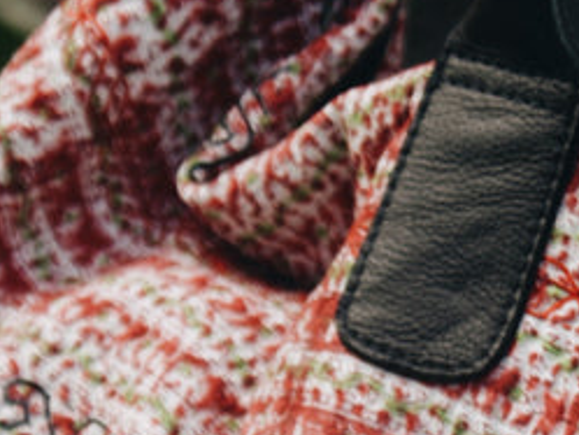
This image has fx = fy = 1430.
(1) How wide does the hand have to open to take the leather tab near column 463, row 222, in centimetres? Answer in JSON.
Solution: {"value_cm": 3.3}
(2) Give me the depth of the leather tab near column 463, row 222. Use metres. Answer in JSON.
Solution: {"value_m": 0.285}
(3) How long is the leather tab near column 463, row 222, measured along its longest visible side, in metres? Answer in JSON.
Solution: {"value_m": 0.064}
